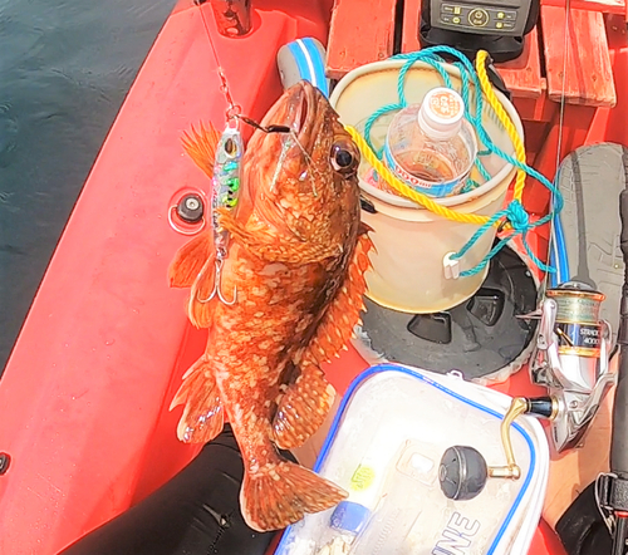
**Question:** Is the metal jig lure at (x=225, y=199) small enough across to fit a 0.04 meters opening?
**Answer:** Yes

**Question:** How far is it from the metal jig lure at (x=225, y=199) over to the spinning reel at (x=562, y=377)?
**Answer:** 313 millimeters

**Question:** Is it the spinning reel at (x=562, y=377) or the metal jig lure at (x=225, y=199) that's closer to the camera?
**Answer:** The metal jig lure

